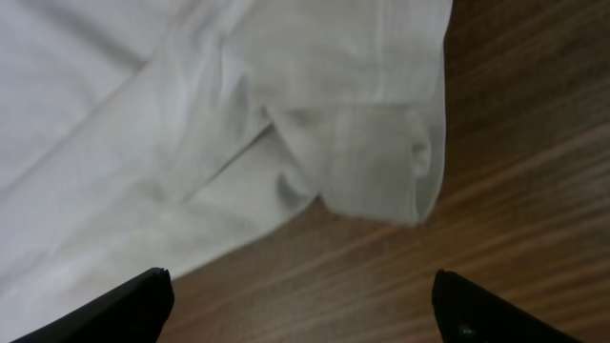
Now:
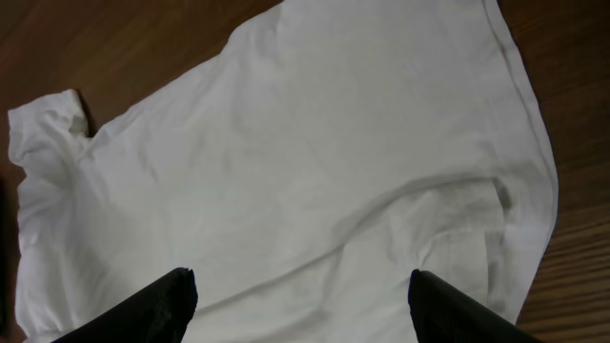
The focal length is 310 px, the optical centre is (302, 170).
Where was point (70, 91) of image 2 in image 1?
out of view
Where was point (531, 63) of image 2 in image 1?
out of view
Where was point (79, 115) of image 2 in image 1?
out of view
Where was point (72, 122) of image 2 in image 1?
out of view
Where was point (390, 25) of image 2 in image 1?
out of view
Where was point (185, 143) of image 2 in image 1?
out of view
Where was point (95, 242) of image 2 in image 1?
out of view
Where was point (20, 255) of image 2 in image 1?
out of view
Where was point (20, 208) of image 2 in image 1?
out of view
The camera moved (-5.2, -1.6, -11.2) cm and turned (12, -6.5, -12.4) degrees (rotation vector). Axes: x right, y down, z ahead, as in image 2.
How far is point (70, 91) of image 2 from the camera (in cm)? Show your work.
Match in image 1: out of view, so can't triangulate
Depth ≈ 41.0 cm
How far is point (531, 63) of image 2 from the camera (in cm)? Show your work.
Match in image 1: out of view, so can't triangulate
Depth ≈ 20.9 cm
